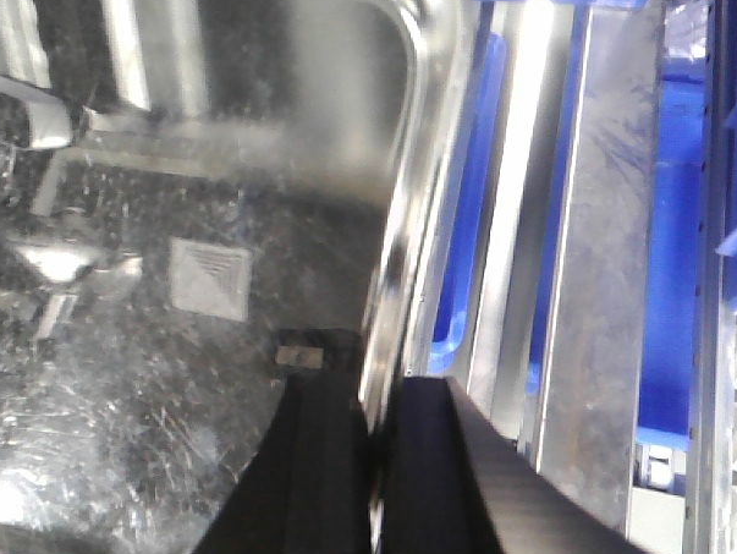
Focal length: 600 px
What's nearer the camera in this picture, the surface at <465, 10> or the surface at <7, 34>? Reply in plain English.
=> The surface at <465, 10> is closer to the camera.
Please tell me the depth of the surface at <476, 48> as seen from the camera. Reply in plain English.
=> Estimated at 23.0 cm.
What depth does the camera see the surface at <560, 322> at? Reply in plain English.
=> I'd say 24.7 cm.
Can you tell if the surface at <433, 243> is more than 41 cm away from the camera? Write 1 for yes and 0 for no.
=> 0
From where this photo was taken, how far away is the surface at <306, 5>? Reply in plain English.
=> I'd say 23.7 cm.
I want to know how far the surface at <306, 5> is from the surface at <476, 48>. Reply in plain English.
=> My estimate is 6.9 cm.
